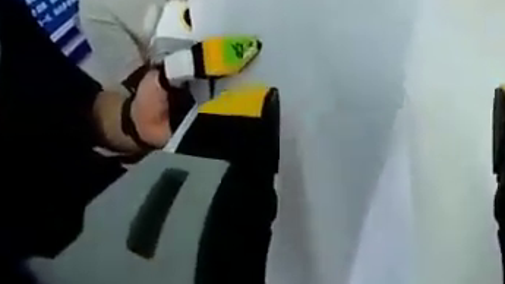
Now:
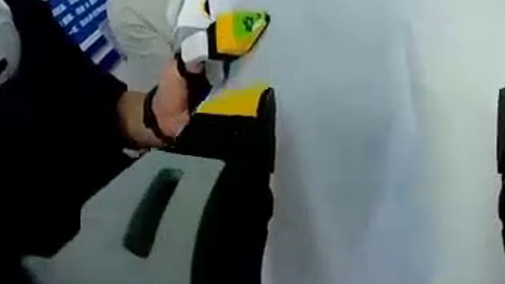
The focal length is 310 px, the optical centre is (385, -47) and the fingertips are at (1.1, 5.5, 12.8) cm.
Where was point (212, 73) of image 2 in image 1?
[197, 89]
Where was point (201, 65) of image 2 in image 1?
[185, 82]
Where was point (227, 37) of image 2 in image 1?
[216, 60]
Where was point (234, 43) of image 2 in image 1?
[224, 66]
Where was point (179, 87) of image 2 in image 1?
[159, 97]
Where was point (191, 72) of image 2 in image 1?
[174, 86]
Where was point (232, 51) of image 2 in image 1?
[221, 73]
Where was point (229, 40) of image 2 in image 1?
[217, 63]
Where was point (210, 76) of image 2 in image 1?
[194, 91]
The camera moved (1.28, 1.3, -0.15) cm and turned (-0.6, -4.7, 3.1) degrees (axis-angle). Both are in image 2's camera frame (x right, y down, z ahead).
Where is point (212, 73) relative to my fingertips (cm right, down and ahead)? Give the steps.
Match in image 1: (197, 89)
Lens distortion: too large to triangulate
Estimated depth ≈ 21.6 cm
Right of the camera ≈ -14.5 cm
Down from the camera ≈ 10.1 cm
From the fingertips = (right, down, depth) - fingertips = (-14.5, 10.1, 21.6) - (1.1, 5.5, 12.8) = (-15.6, 4.6, 8.8) cm
Would closing now pinch that exact spot? no
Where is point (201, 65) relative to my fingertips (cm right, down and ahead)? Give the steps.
Match in image 1: (185, 82)
Lens distortion: too large to triangulate
Estimated depth ≈ 21.3 cm
Right of the camera ≈ -15.4 cm
Down from the camera ≈ 9.3 cm
From the fingertips = (right, down, depth) - fingertips = (-15.4, 9.3, 21.3) - (1.1, 5.5, 12.8) = (-16.5, 3.8, 8.5) cm
Would closing now pinch that exact spot? no
